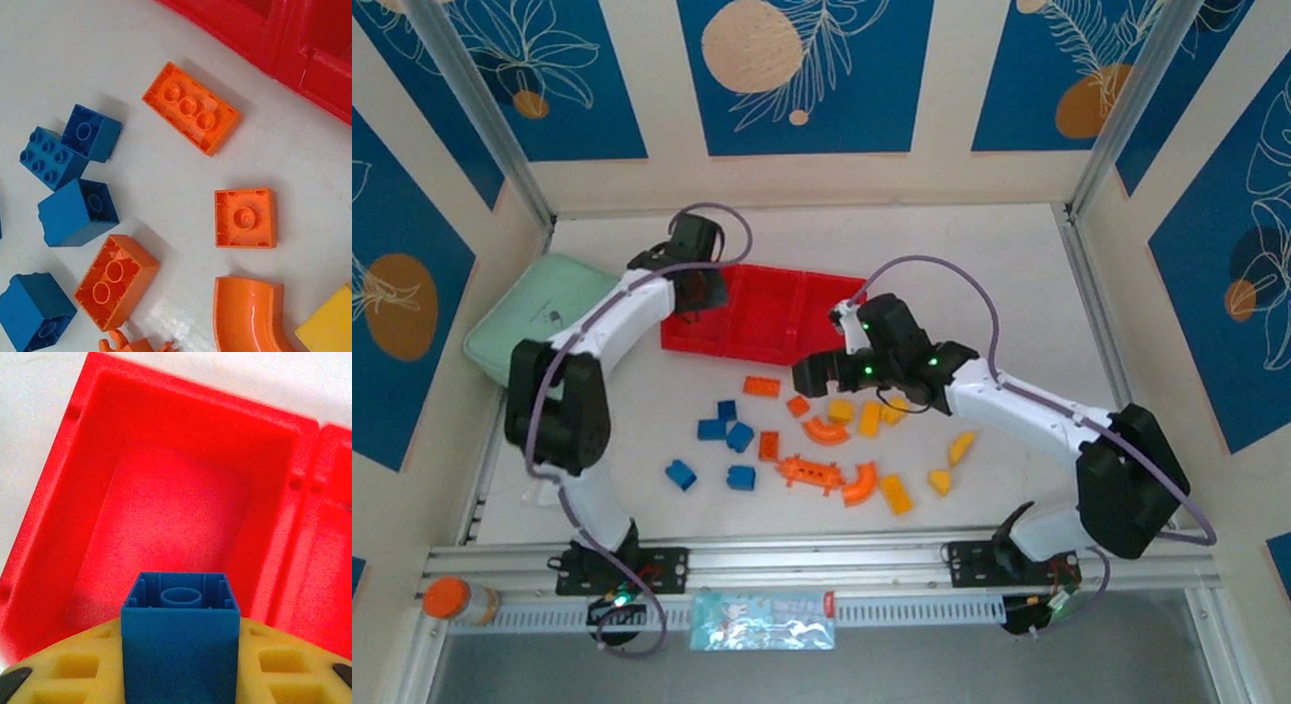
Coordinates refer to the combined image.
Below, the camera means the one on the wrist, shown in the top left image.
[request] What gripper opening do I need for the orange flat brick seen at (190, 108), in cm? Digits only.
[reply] 3
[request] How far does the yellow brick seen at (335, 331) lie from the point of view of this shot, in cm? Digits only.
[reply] 17
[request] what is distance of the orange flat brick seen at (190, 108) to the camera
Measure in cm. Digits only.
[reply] 26
